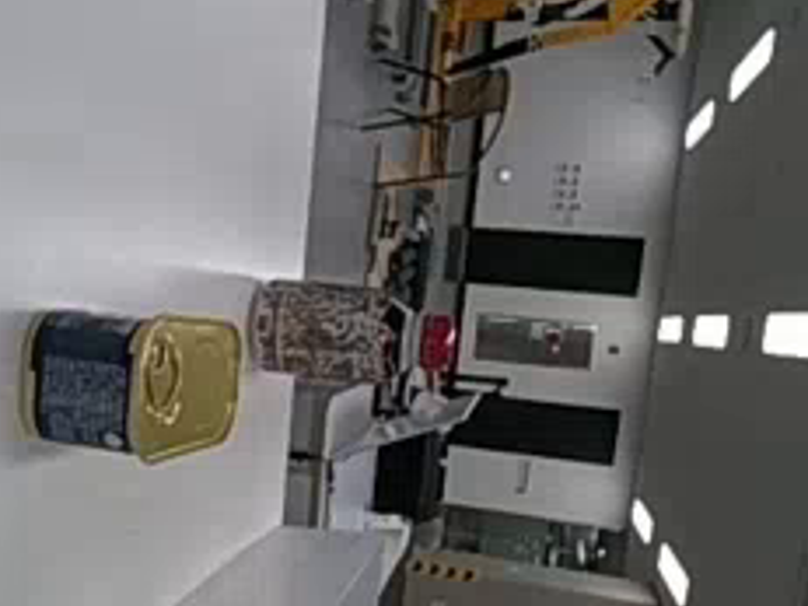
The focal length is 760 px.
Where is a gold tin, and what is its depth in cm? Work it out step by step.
Position in the image: (183, 348)
Edge pixels: (185, 320), (185, 453)
Span in the image = 453 - 320 = 133 px
Physical span ~ 5.6 cm
Distance from the camera = focal length * physical span / span in the image = 760 * 5.6 / 133 = 32.0 cm
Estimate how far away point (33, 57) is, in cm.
26.5
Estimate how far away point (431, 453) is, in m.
1.601
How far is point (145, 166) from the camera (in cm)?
35.2
